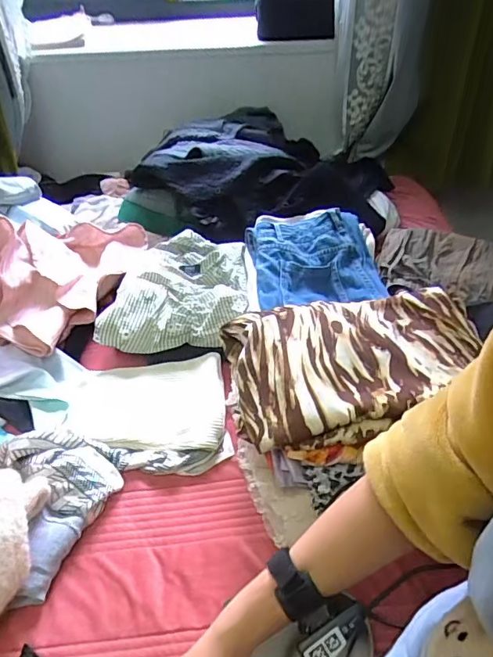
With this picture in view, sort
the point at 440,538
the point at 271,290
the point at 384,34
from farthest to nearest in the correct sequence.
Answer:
the point at 384,34, the point at 271,290, the point at 440,538

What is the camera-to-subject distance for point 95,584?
0.585 metres

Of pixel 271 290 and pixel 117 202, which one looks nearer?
pixel 271 290

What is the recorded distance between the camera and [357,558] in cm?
41.5

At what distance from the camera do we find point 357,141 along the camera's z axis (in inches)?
48.96

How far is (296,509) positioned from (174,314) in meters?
0.379

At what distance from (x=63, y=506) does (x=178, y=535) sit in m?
0.161

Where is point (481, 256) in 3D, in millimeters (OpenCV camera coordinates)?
(464, -141, 923)

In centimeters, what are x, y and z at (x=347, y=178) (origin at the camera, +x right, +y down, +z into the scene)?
(25.1, -37.1, 115.8)

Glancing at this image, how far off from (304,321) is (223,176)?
502mm

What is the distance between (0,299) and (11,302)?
0.110 ft

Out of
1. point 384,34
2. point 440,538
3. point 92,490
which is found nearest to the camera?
point 440,538

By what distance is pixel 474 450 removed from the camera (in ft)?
1.023

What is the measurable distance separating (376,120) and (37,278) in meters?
0.924

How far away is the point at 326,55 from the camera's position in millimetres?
1139

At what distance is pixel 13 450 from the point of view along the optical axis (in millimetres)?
666

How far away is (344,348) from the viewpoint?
0.626 m

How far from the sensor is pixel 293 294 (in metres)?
0.864

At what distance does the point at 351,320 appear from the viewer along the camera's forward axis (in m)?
0.675

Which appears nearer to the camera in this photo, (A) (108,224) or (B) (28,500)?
(B) (28,500)

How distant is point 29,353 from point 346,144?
3.083ft

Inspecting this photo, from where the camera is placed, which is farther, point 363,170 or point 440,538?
point 363,170

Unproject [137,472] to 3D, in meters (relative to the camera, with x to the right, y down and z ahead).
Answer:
(-0.161, 0.213, 0.690)
